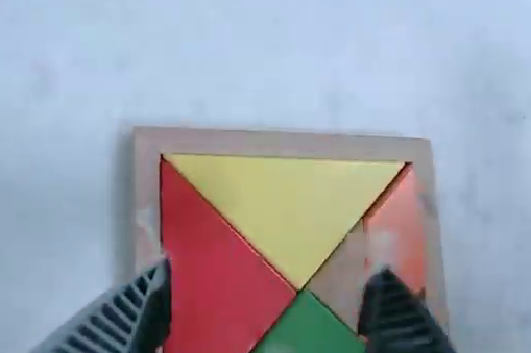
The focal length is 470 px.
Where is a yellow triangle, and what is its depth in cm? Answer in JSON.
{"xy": [293, 207], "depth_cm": 16.7}
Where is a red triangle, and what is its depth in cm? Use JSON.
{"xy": [228, 293], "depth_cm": 15.8}
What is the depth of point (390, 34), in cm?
19.9
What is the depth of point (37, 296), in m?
0.156
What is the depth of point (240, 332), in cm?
15.8
